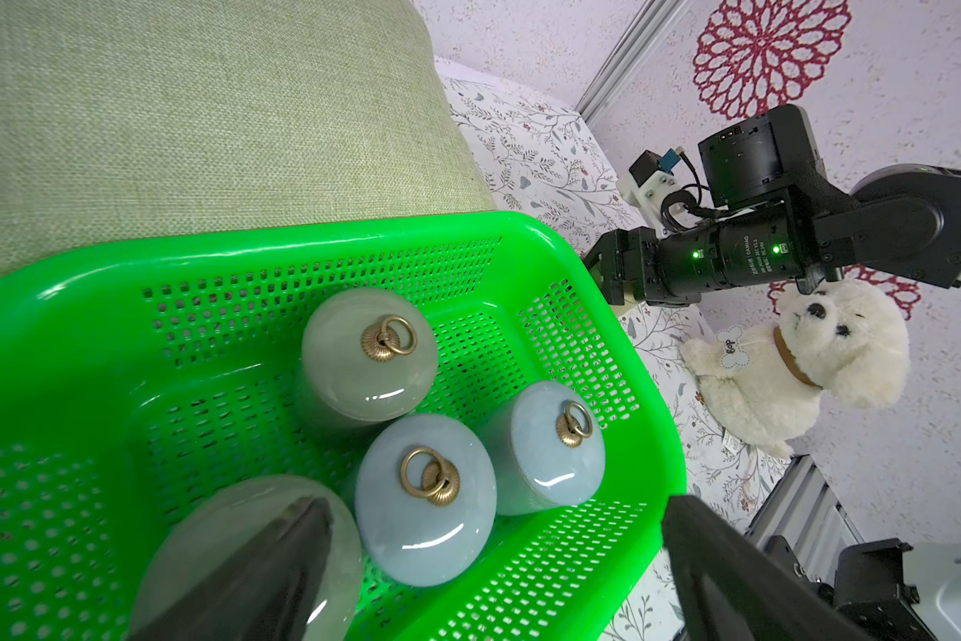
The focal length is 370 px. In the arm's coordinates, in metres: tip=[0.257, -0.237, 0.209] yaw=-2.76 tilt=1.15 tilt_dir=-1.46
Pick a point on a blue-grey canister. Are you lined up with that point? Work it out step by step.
Blue-grey canister: at (426, 534)
Spot straight below the gripper: (386, 545)
Error right in the picture ≈ 0.018 m
Error up in the picture ≈ 0.004 m
Picture right, in the arm's axes = (cos(yaw), sin(yaw)) = (cos(-2.76), sin(-2.76)) = (-0.928, -0.372)
Picture up, in the arm's axes = (-sin(yaw), cos(yaw)) = (0.372, -0.928)
Move = error right × picture right + error up × picture up = 0.018 × (-0.928, -0.372) + 0.004 × (0.372, -0.928) = (-0.015, -0.010) m
Target = tip + move = (0.257, -0.237) + (-0.015, -0.010) = (0.242, -0.247) m
Distance to move = √((-0.015)² + (-0.010)²) = 0.018 m
Lined up (within 0.02 m)? 0.018 < 0.02, so yes
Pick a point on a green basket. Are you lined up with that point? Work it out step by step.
Green basket: at (346, 232)
Spot straight below the gripper: (386, 545)
Error right in the picture ≈ -0.056 m
Error up in the picture ≈ 0.156 m
Picture right, in the arm's axes = (cos(yaw), sin(yaw)) = (cos(-2.76), sin(-2.76)) = (-0.928, -0.372)
Picture up, in the arm's axes = (-sin(yaw), cos(yaw)) = (0.372, -0.928)
Move = error right × picture right + error up × picture up = -0.056 × (-0.928, -0.372) + 0.156 × (0.372, -0.928) = (0.110, -0.124) m
Target = tip + move = (0.257, -0.237) + (0.110, -0.124) = (0.367, -0.361) m
Distance to move = √(0.110² + (-0.124)²) = 0.166 m
Lined up (within 0.02 m)? 0.166 ≥ 0.02, so no
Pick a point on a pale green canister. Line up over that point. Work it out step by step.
Pale green canister: at (191, 528)
Spot straight below the gripper: (386, 545)
Error right in the picture ≈ -0.076 m
Error up in the picture ≈ 0.002 m
Picture right, in the arm's axes = (cos(yaw), sin(yaw)) = (cos(-2.76), sin(-2.76)) = (-0.928, -0.372)
Picture up, in the arm's axes = (-sin(yaw), cos(yaw)) = (0.372, -0.928)
Move = error right × picture right + error up × picture up = -0.076 × (-0.928, -0.372) + 0.002 × (0.372, -0.928) = (0.071, 0.026) m
Target = tip + move = (0.257, -0.237) + (0.071, 0.026) = (0.328, -0.211) m
Distance to move = √(0.071² + 0.026²) = 0.076 m
Lined up before moving (within 0.02 m)? 0.076 ≥ 0.02, so no
